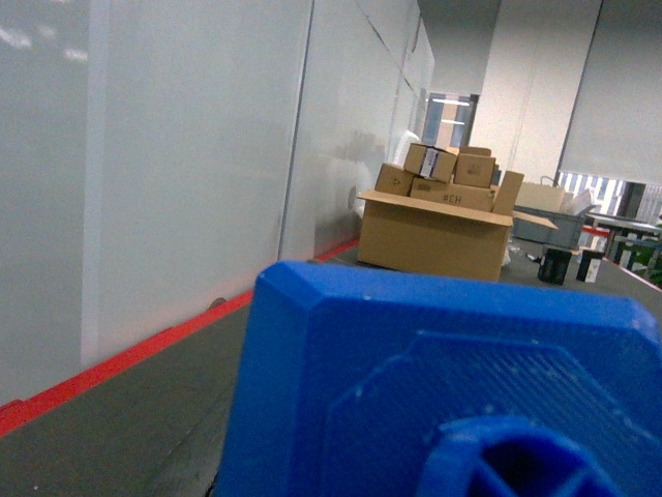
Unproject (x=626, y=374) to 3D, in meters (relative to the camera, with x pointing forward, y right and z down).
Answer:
(0.074, 0.052, 0.021)

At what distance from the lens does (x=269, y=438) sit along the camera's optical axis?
7.7cm

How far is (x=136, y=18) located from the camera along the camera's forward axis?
595 mm

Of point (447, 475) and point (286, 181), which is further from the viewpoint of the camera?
point (286, 181)

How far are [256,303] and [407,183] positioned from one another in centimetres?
141.1

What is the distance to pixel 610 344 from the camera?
0.074 meters

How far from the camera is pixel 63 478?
1.371 ft

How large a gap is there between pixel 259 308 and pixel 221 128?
2.705 feet

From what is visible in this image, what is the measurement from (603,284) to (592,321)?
6.824ft

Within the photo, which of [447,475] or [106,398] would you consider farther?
[106,398]

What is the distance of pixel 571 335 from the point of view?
2.94 inches

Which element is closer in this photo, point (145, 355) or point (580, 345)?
point (580, 345)

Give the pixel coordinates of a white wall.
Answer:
[156,176]

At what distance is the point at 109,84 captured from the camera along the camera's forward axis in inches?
22.65

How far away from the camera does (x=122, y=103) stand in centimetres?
60.2

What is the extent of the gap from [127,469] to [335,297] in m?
0.487

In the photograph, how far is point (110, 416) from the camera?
51.7cm

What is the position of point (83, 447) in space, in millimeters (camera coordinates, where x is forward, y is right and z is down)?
(461, -284, 213)
